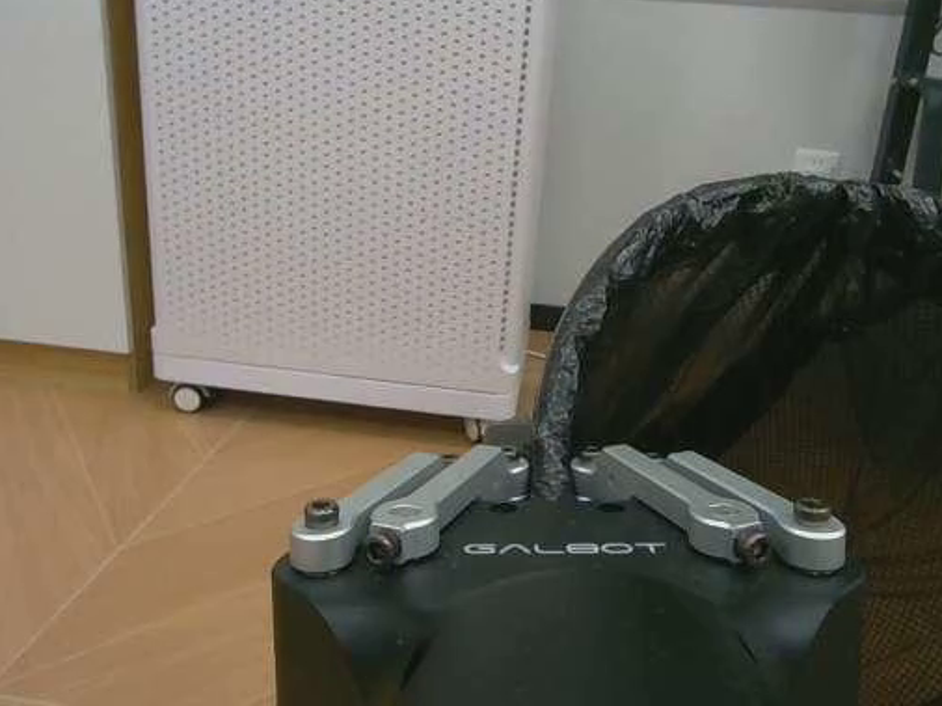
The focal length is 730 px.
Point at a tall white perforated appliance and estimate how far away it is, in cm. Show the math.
Position in the image: (343, 92)
Edges: (144, 115), (544, 115)
Size in the image = 544 - 144 = 400 px
Actual size ≈ 56.6 cm
Depth = focal length * actual size / size in the image = 730 * 56.6 / 400 = 103.3 cm
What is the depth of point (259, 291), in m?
1.081
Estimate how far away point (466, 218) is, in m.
1.011
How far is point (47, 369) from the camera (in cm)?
123.5
